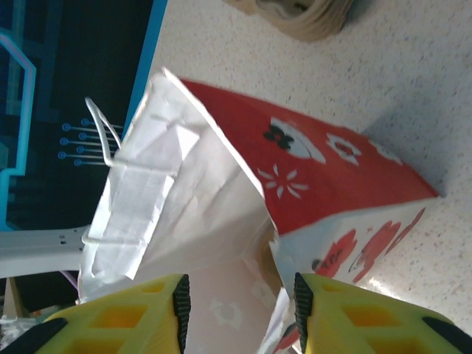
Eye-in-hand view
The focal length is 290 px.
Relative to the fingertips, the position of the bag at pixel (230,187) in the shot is higher.
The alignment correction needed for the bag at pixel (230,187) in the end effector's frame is 0.3 inches left and 2.0 inches down.
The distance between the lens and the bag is 10.4 inches.
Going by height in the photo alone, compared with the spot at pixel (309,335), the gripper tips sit higher.
